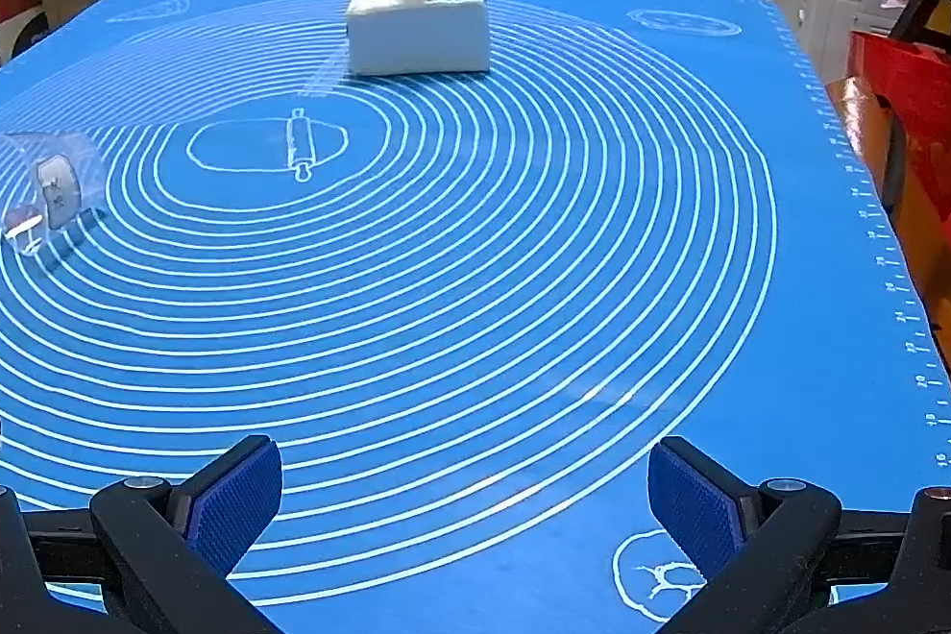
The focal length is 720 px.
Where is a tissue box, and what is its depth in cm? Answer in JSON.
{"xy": [400, 31], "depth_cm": 43.0}
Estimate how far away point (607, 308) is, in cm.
28.2
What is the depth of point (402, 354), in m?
0.27
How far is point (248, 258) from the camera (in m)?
0.31
